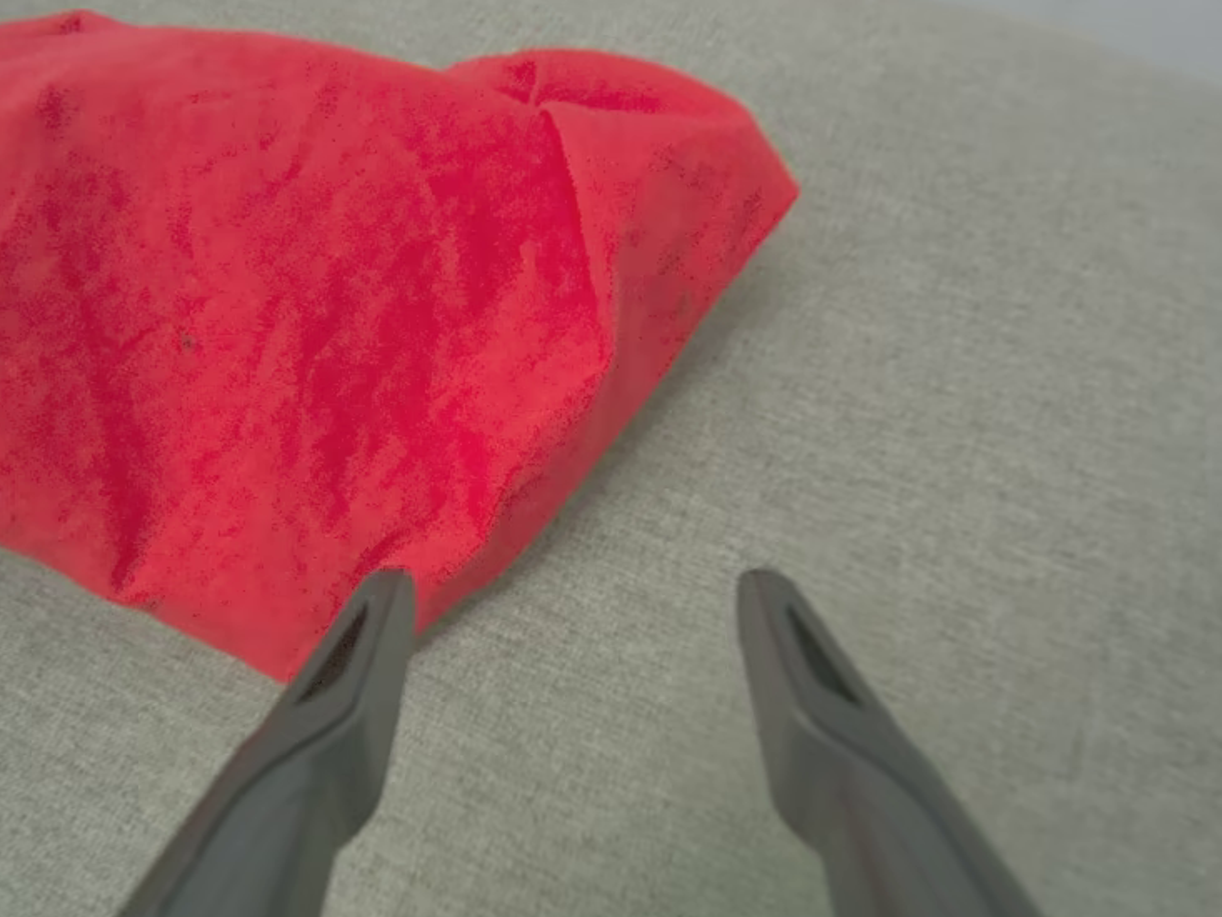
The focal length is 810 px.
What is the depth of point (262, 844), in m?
0.069
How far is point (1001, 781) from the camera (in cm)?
15.3
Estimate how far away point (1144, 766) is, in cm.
15.4
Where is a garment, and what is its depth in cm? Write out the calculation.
Location: (235, 302)
Endpoints: (142, 607), (149, 29)
Apparent size = sqrt((149 - 142)^2 + (607 - 29)^2) = 578 px
Actual size: about 10.5 cm
Distance = focal length * actual size / apparent size = 810 * 10.5 / 578 = 14.7 cm
